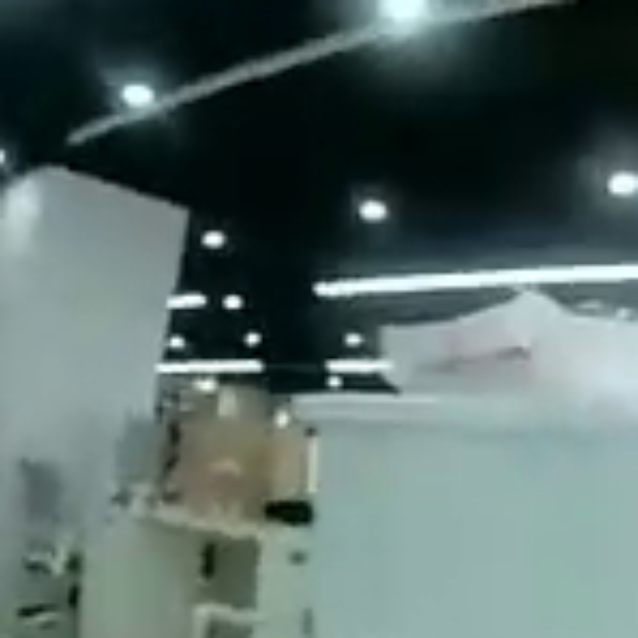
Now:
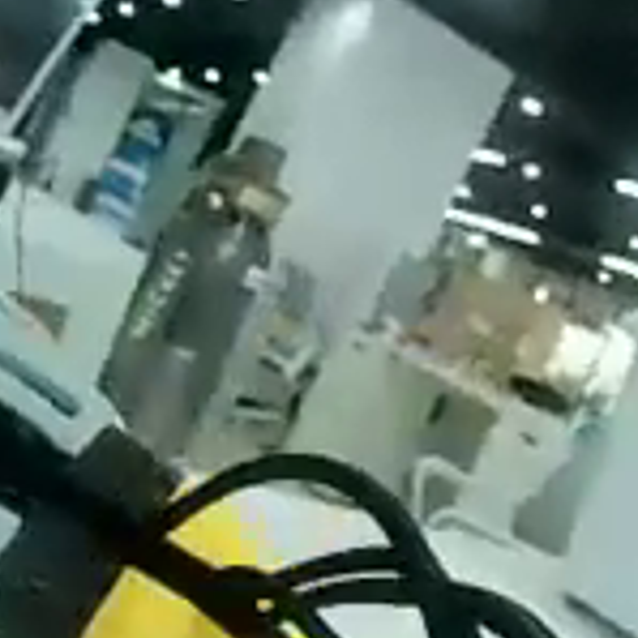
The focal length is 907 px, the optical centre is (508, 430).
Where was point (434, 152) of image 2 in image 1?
[132, 310]
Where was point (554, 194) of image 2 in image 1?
[263, 318]
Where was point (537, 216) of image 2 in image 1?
[253, 344]
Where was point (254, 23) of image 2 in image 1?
out of view
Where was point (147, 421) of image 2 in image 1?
out of view
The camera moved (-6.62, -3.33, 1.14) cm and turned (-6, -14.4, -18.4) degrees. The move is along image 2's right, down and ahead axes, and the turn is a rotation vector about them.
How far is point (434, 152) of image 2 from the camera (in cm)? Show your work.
Match in image 1: (132, 310)
Lens distortion: too large to triangulate
Depth by eye ~ 506.1 cm
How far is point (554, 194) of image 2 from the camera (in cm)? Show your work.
Match in image 1: (263, 318)
Lens distortion: too large to triangulate
Depth by eye ~ 535.3 cm
